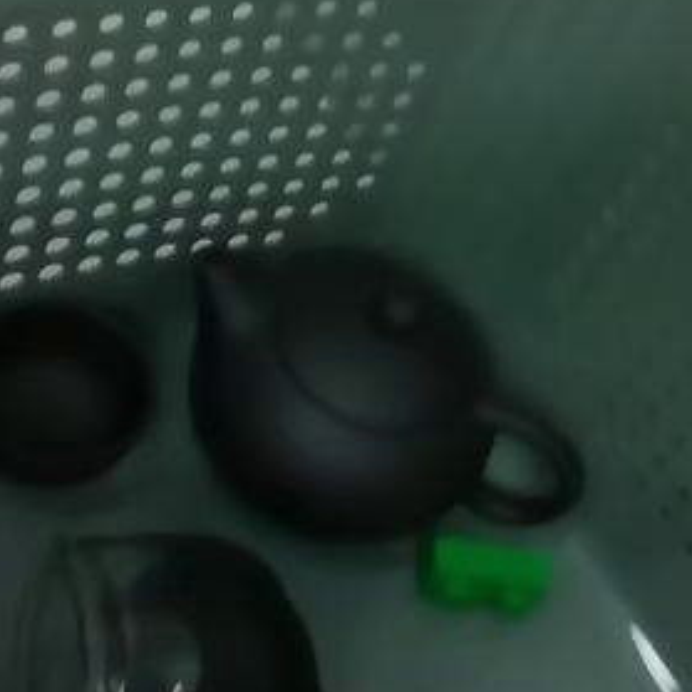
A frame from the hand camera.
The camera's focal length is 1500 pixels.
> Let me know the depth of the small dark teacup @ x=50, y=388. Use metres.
approximately 0.364 m
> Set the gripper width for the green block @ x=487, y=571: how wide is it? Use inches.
approximately 0.7 in
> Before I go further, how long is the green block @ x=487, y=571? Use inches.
approximately 1.4 in
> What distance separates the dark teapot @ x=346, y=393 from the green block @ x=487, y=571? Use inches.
approximately 2.7 in
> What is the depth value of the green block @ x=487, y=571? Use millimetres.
approximately 388 mm
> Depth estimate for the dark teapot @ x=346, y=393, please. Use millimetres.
approximately 357 mm
